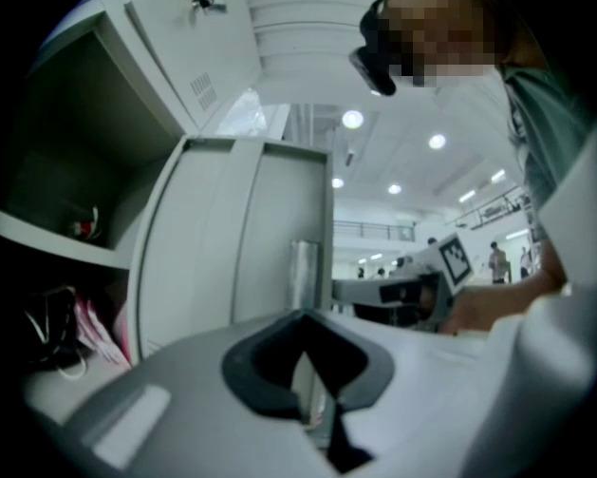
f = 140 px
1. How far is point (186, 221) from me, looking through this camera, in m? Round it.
0.16 m
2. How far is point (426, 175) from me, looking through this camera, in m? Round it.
4.12 m
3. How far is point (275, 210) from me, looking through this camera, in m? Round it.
0.19 m
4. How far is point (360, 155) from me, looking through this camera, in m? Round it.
4.26 m
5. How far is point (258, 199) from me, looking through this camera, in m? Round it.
0.19 m
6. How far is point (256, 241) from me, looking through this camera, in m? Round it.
0.18 m
